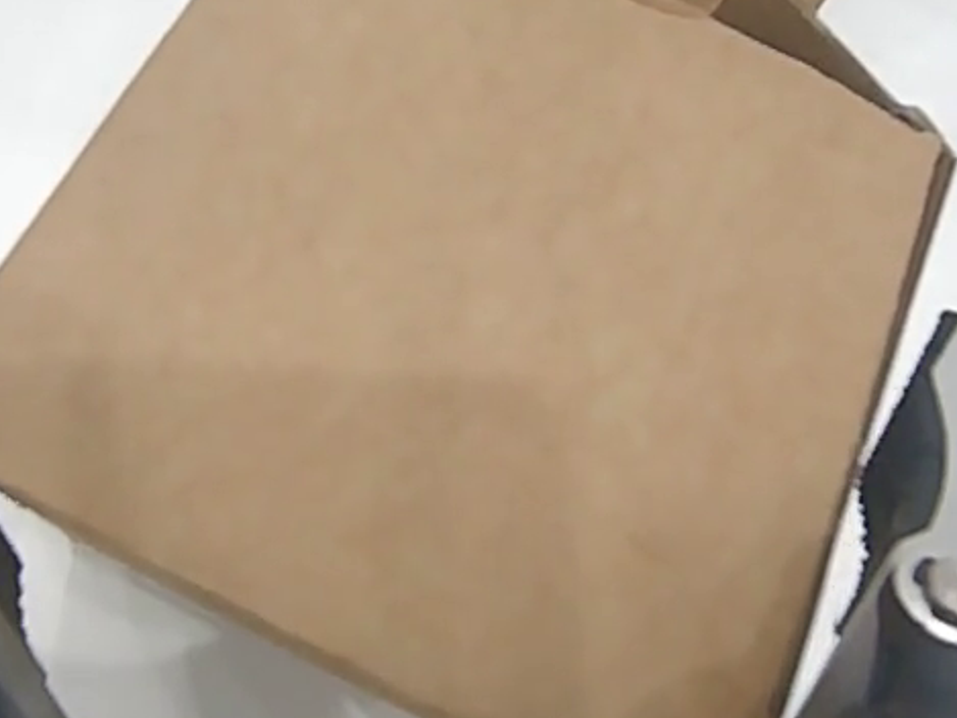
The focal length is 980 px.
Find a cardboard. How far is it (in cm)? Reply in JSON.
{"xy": [458, 315], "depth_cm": 9.7}
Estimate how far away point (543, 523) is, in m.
0.095
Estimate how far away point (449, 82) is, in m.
0.106
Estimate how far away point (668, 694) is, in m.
0.093
